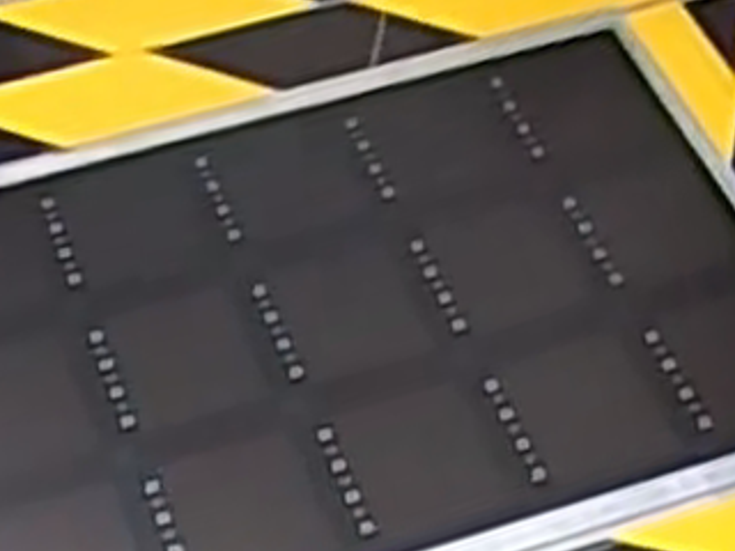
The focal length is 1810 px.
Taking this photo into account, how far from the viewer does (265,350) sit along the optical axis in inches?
21.41

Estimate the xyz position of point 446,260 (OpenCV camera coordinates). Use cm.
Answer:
(2.5, -0.5, 57.0)

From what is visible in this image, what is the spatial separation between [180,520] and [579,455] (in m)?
0.12

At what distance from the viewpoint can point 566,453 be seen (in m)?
0.52

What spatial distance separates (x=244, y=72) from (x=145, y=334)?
0.12 meters

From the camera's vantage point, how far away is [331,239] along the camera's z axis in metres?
0.57

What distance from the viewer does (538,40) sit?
0.64m

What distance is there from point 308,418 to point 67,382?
0.07m

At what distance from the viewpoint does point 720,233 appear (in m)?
0.58

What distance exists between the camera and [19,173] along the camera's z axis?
59.2 centimetres

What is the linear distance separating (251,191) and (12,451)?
0.408 feet

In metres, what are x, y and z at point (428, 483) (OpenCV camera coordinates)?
(0.017, 0.059, 0.514)

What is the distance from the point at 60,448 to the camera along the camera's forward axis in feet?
1.70

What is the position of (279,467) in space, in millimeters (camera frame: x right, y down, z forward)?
(-25, 55, 519)

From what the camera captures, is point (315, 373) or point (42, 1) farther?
point (42, 1)

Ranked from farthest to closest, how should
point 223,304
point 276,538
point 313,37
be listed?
point 313,37 → point 223,304 → point 276,538

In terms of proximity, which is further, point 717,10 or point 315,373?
point 717,10

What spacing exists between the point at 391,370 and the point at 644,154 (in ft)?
0.41

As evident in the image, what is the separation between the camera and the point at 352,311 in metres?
0.56

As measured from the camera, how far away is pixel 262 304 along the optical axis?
555 mm

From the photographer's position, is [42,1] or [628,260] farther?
[42,1]

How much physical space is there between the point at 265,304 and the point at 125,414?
58 millimetres

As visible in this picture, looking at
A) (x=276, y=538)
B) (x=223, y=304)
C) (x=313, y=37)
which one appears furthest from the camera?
(x=313, y=37)
